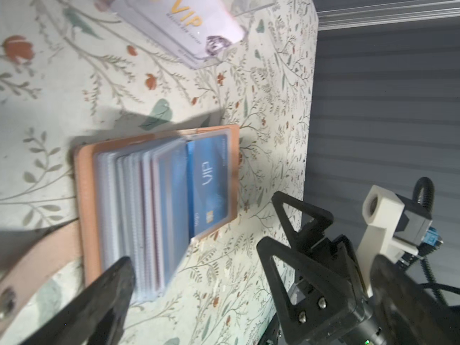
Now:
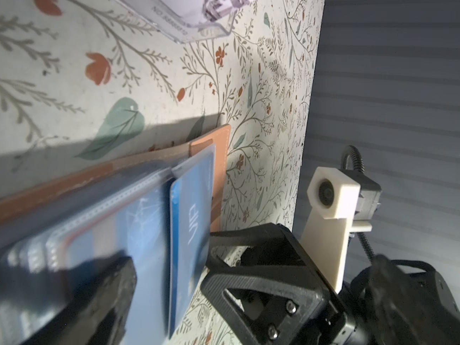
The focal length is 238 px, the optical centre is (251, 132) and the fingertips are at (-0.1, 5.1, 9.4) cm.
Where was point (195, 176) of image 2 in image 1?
[207, 144]
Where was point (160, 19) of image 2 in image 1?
[182, 56]
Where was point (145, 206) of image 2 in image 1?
[178, 155]
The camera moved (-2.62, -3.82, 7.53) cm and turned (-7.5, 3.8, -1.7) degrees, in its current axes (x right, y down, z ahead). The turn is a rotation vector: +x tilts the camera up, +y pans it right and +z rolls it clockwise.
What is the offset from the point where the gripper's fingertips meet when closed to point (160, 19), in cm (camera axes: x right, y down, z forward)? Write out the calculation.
In image 1: (182, 56)
Lens distortion: small
Without the rotation = (182, 56) rotated by (7.5, -3.8, 1.7) degrees = (163, 15)
Shift in y = 15 - 19 = -4 px, too small to triangulate
Estimated depth ~ 11.3 cm
Right of the camera ~ -4.3 cm
Down from the camera ~ -5.0 cm
Offset = (right, down, depth) - fingertips = (-4.3, -5.0, 11.3) - (-0.1, 5.1, 9.4) = (-4.2, -10.1, 1.9) cm
Is that point where the fingertips would close? no
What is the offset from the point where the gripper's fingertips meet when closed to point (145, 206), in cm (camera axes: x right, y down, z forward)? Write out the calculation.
In image 1: (178, 155)
Lens distortion: small
Without the rotation = (178, 155) rotated by (7.5, -3.8, 1.7) degrees = (160, 121)
Shift in y = 121 - 206 = -85 px
Pixels from centre = 121 - 132 = -11 px
Depth = (focal length * move down - pixels from centre * move ahead) / shift = (238 * (-3.82) - (-11) * 7.53) / (-85) = (-909.16 - (-82.83)) / (-85) = -826.33 / (-85) = 9.7 cm
Right of the camera ~ -4.3 cm
Down from the camera ~ 2.8 cm
Offset = (right, down, depth) - fingertips = (-4.3, 2.8, 9.7) - (-0.1, 5.1, 9.4) = (-4.2, -2.3, 0.3) cm
Is that point where the fingertips would close? no
